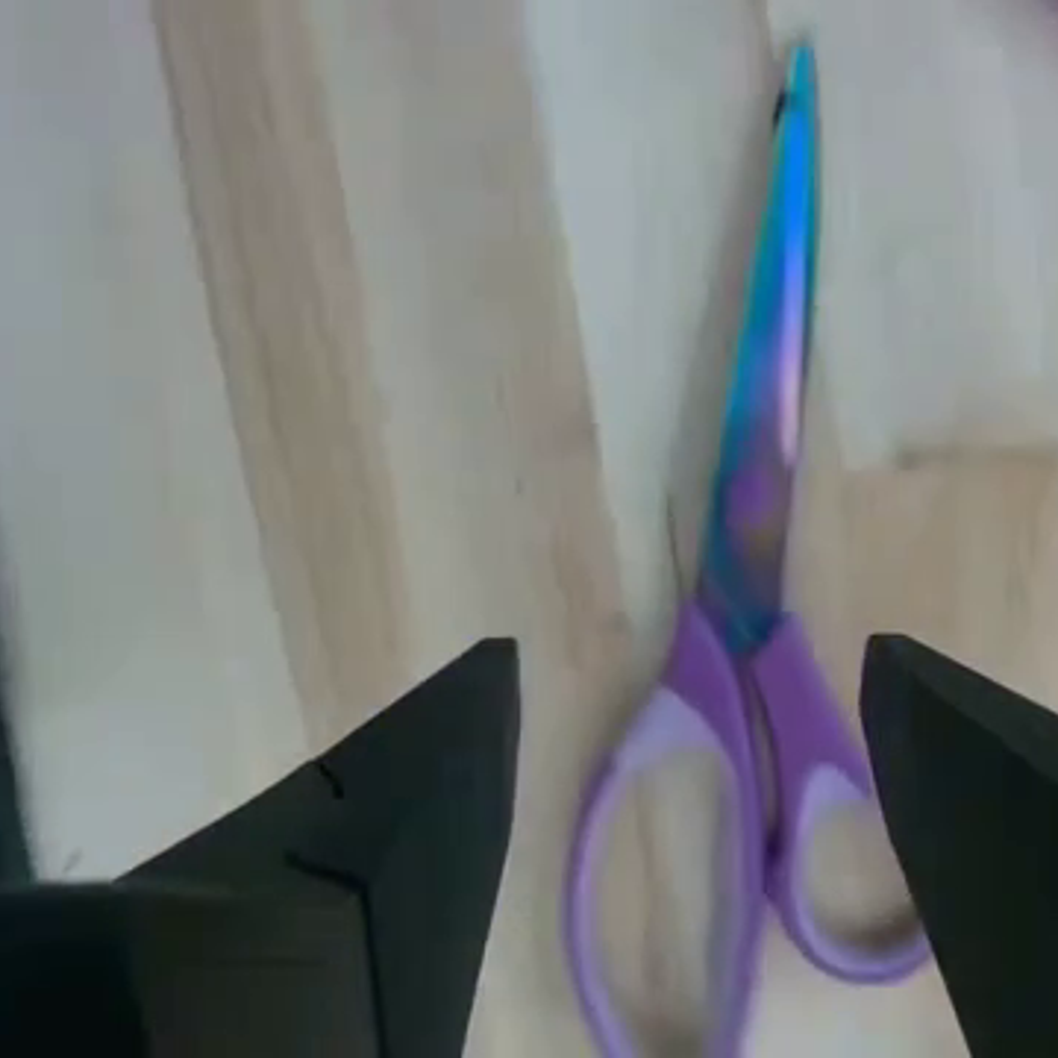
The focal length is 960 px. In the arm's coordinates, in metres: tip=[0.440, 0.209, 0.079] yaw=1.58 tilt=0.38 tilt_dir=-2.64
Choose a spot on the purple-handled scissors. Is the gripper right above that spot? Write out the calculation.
Purple-handled scissors: pixel (745, 794)
Where the gripper would land: (753, 615)
Gap right in the image ≈ -0.001 m
Gap up in the image ≈ -0.035 m
Image right, in the arm's axes = (cos(yaw), sin(yaw)) = (cos(1.58), sin(1.58)) = (-0.009, 1.000)
Image up, in the arm's axes = (-sin(yaw), cos(yaw)) = (-1.000, -0.009)
Move = gap right · image right + gap up · image up = -0.001 · (-0.009, 1.000) + (-0.035) · (-1.000, -0.009) = (0.035, -0.001) m
New position = tip + move = (0.440, 0.209) + (0.035, -0.001) = (0.475, 0.208) m
Length of the move = √(0.035² + (-0.001)²) = 0.035 m
Lined up (within 0.02 m)? 0.035 ≥ 0.02, so no
